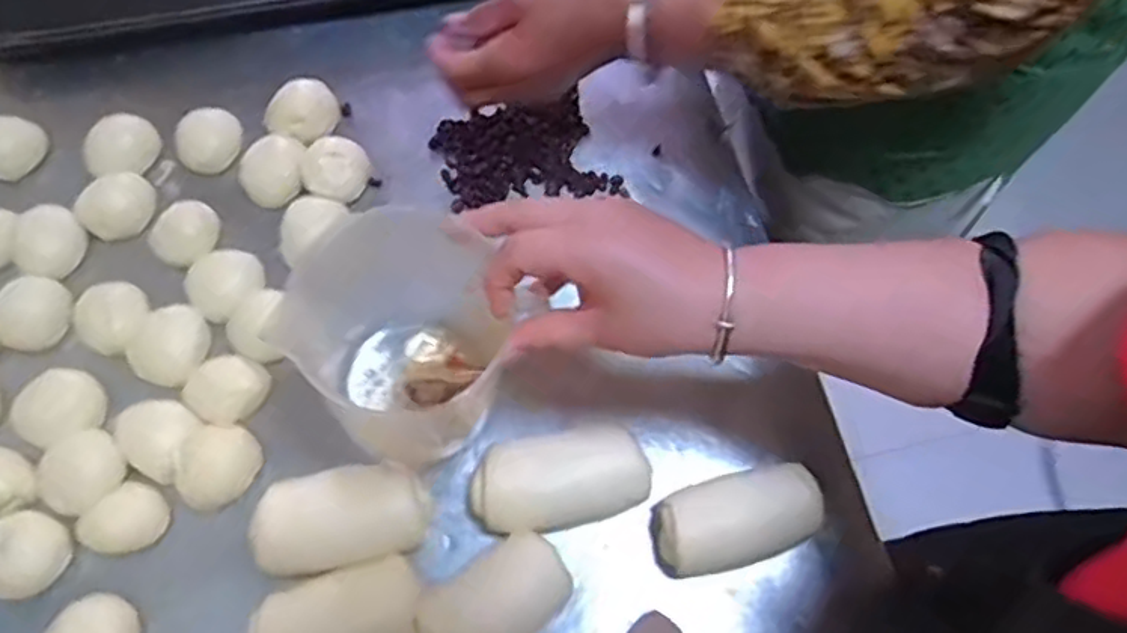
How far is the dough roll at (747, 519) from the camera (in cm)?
52.1
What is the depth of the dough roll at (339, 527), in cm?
51.1
